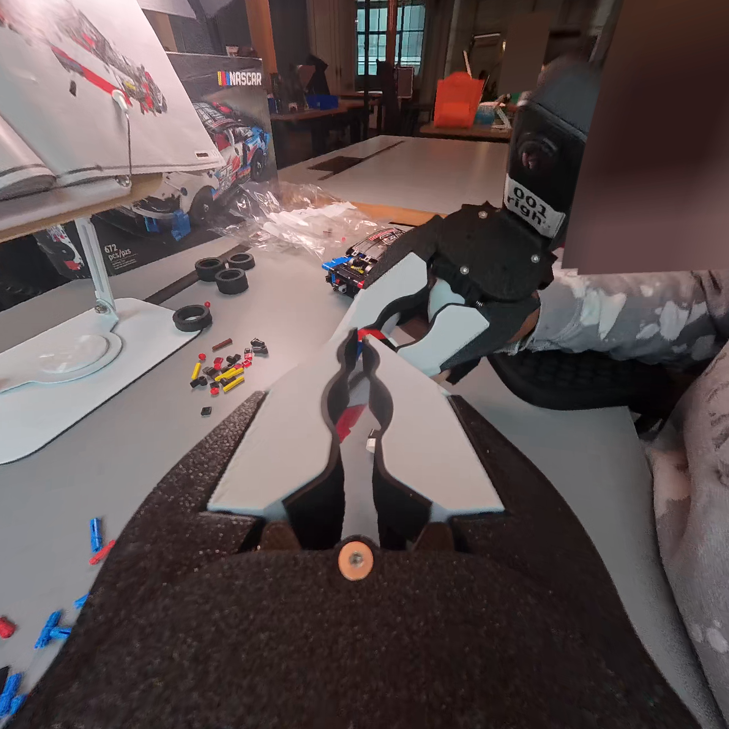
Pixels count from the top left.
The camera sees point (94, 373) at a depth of 0.324 meters.
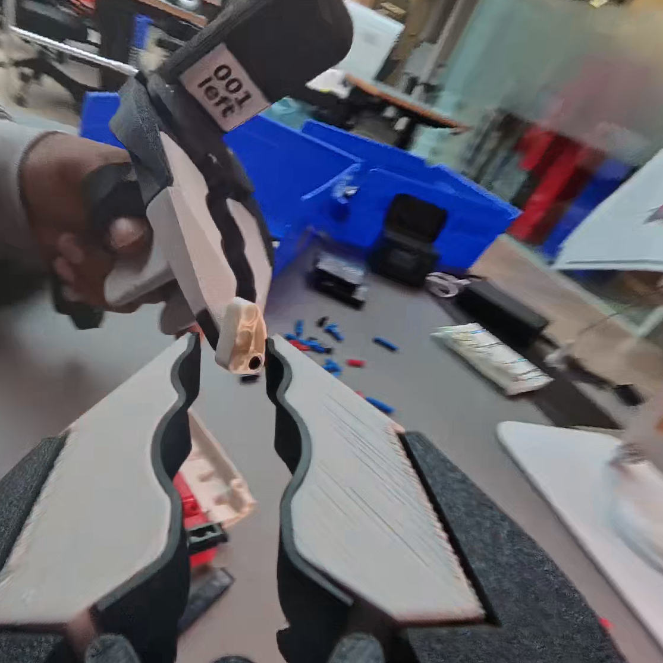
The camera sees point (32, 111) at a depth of 2.711 meters.
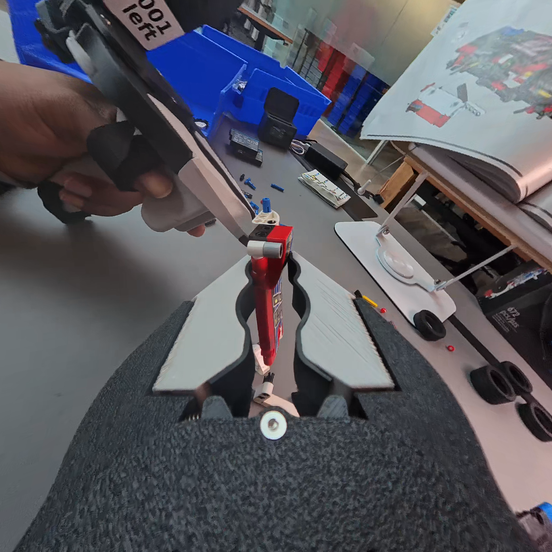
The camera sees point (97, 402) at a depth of 0.061 meters.
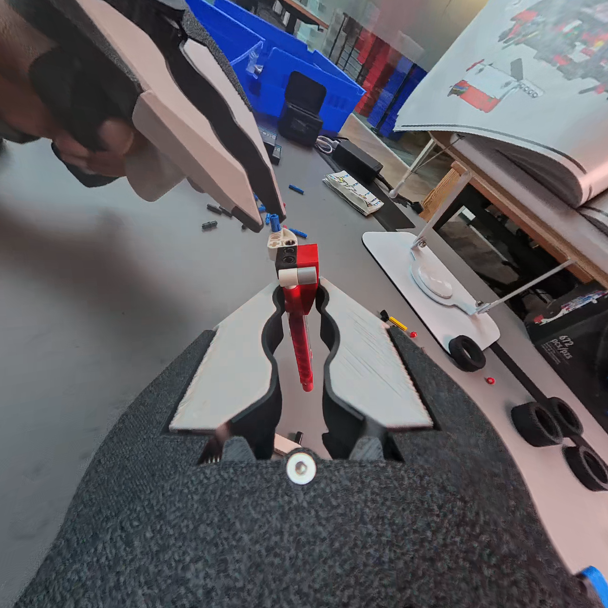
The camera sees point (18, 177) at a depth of 0.200 meters.
